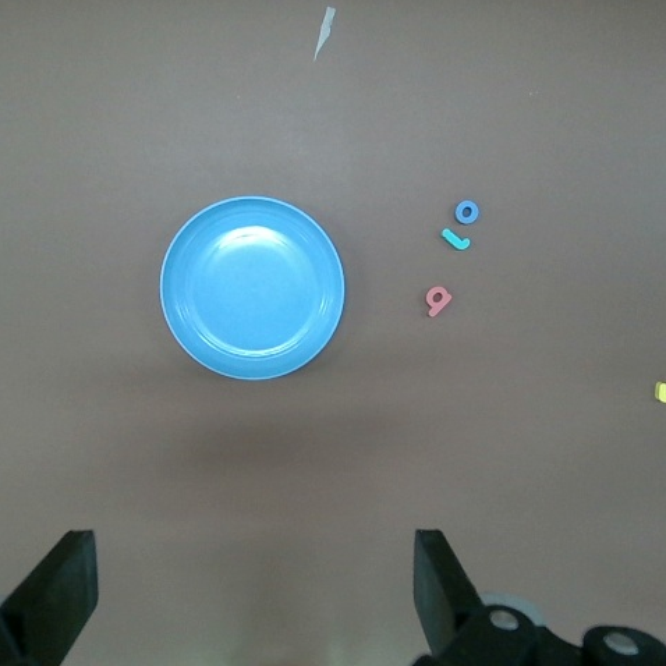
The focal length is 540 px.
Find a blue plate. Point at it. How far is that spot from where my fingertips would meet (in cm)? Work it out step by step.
Where the fingertips would meet: at (257, 541), depth ~ 16.4 cm
Blue plate: at (254, 289), depth ~ 60.0 cm
Ahead = object depth - fingertip depth = 60.0 - 16.4 = 43.6 cm
Right of the fingertips ~ -3.1 cm
Down from the fingertips ~ -11.6 cm
Distance = sqrt(ahead**2 + right**2 + down**2) = sqrt(43.6**2 + (-3.1)**2 + (-11.6)**2) = 45.2 cm
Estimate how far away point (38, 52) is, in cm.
55.6
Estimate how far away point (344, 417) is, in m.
0.63
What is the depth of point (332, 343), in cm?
61.7
